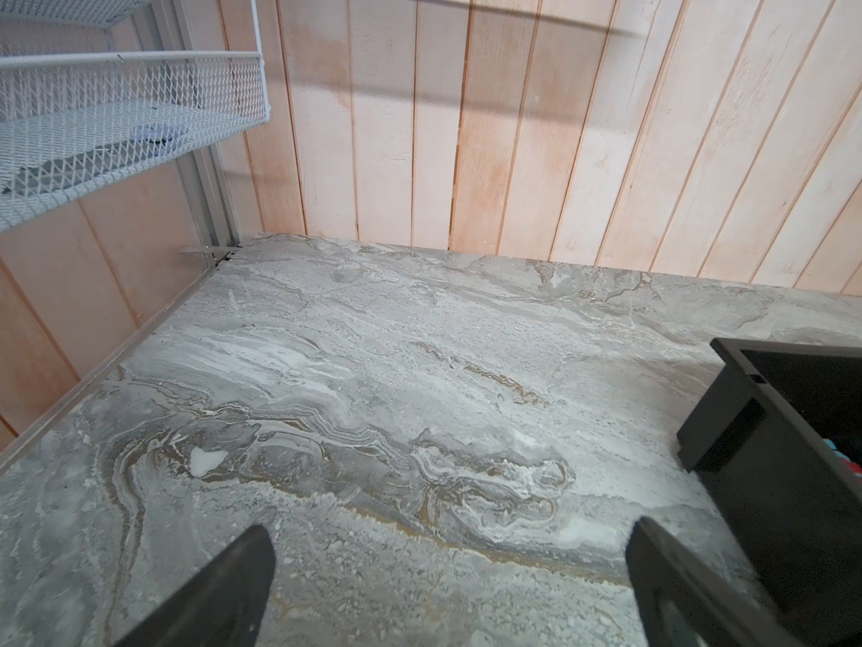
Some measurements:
the black bin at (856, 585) depth value:
0.145 meters
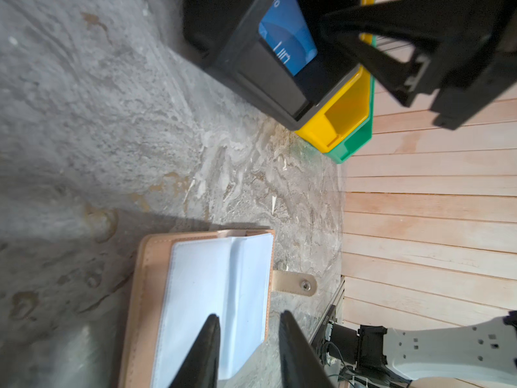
the yellow bin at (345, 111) depth value:
0.283 meters
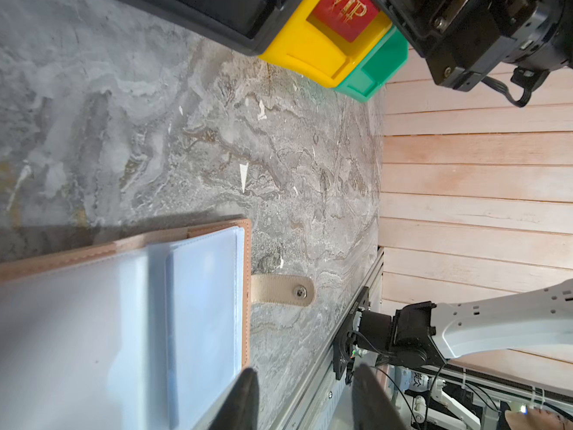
the yellow bin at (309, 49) depth value:
0.191 meters
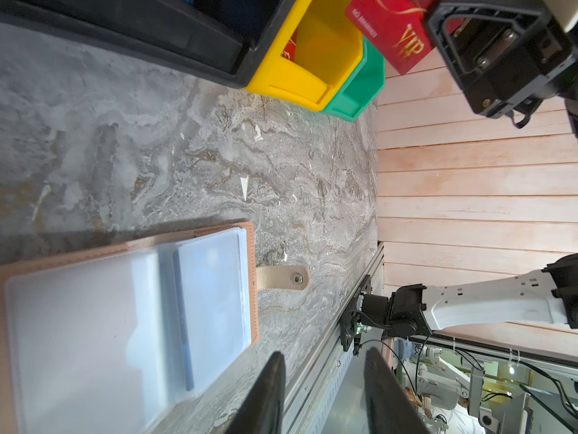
the yellow bin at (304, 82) depth value:
0.213 meters
